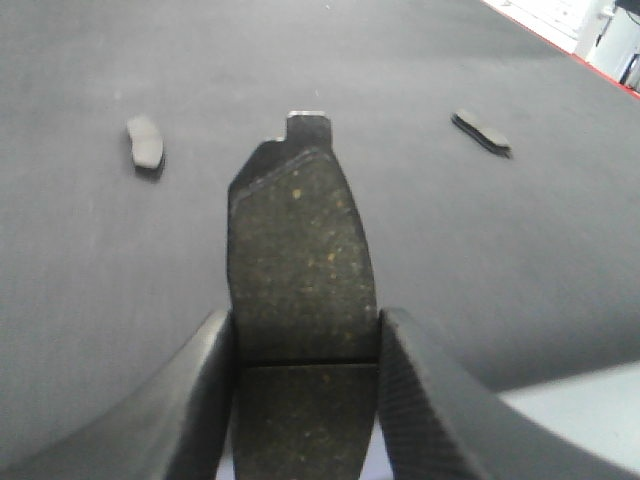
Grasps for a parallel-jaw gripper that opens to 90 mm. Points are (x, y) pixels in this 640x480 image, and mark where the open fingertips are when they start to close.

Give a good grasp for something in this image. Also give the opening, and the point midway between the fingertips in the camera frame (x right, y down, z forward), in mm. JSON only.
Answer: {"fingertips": [[122, 150], [172, 147]], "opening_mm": 54, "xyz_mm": [-181, -80, 564]}

